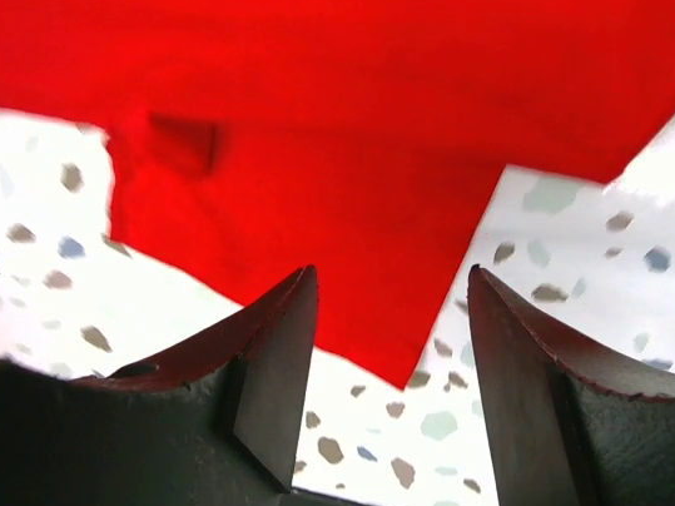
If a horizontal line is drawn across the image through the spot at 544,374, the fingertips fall above it.
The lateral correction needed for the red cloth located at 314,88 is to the left.
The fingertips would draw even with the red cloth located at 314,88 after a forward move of 7.7 centimeters.
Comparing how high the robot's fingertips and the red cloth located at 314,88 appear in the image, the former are lower.
